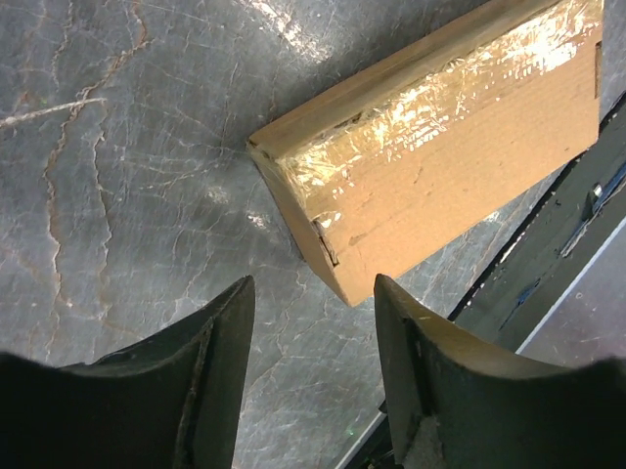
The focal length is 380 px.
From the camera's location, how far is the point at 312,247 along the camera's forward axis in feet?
0.64

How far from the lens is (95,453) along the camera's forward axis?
0.158 feet

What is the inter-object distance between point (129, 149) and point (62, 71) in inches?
1.48

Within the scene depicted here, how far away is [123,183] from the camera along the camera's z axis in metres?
0.18

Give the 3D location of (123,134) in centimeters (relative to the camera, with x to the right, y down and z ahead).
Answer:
(-8.7, -4.5, 16.9)

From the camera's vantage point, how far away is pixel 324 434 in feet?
1.06

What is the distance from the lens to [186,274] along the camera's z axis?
0.21m

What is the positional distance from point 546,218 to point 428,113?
214mm

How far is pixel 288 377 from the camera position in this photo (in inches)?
10.89

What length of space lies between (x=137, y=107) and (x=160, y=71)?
0.02m

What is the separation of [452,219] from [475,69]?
0.246ft

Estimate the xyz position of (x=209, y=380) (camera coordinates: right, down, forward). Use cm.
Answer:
(-2.4, 3.2, 8.4)

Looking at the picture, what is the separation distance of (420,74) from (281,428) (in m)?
0.27

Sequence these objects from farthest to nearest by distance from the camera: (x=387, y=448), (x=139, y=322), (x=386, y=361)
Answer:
(x=387, y=448) > (x=139, y=322) > (x=386, y=361)

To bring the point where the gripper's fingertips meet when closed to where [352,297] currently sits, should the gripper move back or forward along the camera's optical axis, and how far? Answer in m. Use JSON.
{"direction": "forward", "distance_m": 0.049}

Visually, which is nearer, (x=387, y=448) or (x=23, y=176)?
(x=23, y=176)

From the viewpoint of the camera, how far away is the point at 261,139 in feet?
0.58

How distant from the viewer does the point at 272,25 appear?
176 mm

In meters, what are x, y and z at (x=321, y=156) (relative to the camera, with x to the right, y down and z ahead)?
(0.001, -0.032, 0.156)

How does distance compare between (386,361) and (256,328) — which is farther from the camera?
(256,328)

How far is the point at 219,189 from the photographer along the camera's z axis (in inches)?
7.80

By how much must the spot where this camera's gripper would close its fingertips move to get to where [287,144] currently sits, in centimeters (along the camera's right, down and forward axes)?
(-1.1, -5.6, 0.6)

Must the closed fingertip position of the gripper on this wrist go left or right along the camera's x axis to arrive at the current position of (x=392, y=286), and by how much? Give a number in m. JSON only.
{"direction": "right", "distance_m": 0.027}

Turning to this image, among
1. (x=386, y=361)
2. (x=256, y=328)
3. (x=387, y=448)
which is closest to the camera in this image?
(x=386, y=361)

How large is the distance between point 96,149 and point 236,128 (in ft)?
0.21

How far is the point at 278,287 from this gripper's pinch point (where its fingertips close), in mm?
94

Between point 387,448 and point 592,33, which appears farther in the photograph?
point 387,448
